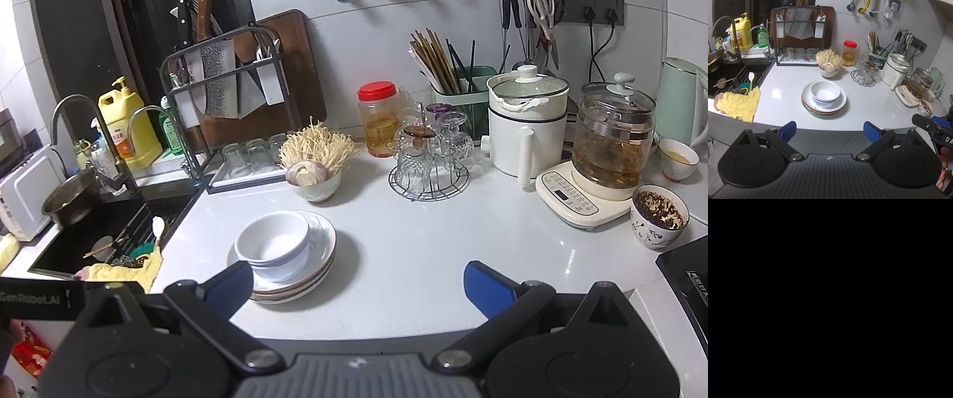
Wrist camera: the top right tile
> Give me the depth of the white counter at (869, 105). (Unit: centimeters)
Maybe 55.0 centimeters.
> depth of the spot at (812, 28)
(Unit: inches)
The spot at (812, 28) sits about 22.2 inches away.
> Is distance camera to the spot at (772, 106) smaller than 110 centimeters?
yes
